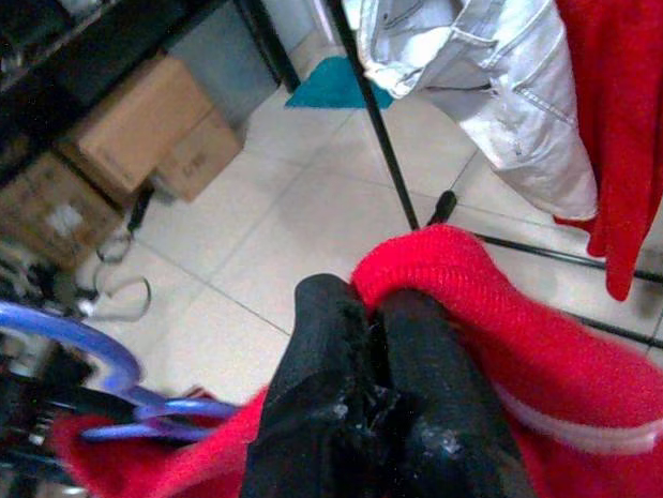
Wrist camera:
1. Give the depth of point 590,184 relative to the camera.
approximately 60.9 centimetres
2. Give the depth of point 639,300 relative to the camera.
approximately 87.5 centimetres
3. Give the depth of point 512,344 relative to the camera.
approximately 8.0 centimetres
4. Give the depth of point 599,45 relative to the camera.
approximately 45.1 centimetres
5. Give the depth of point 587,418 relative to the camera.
approximately 8.4 centimetres
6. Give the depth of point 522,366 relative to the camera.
approximately 8.2 centimetres
